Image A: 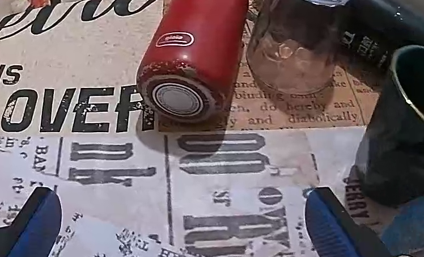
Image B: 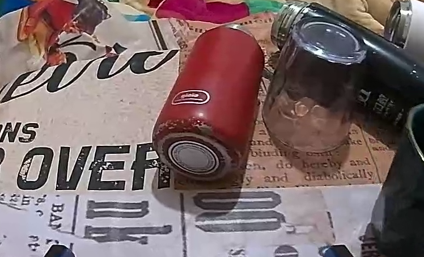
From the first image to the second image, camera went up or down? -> up
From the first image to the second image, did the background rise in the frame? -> no
